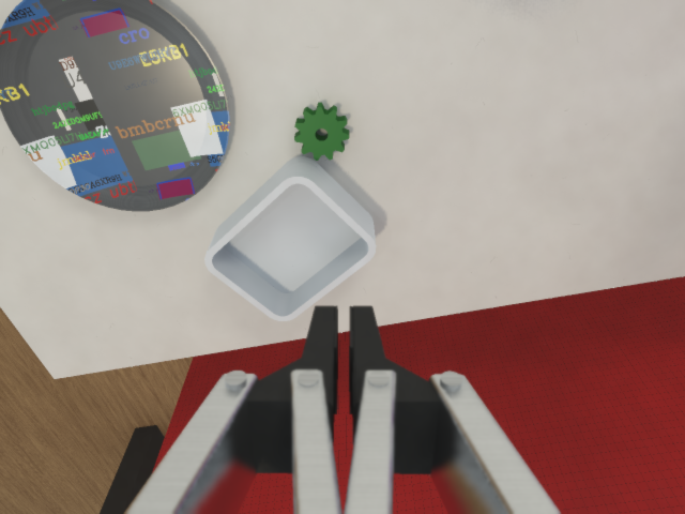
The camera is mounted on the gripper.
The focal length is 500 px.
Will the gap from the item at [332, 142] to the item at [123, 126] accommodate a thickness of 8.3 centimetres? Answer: no
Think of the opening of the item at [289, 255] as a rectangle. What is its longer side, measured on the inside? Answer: 12.3 centimetres
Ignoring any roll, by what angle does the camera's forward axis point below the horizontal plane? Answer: 57 degrees
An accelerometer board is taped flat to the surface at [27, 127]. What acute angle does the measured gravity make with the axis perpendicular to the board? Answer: 25 degrees
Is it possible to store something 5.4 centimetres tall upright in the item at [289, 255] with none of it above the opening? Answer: no
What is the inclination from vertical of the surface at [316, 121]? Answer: 90 degrees
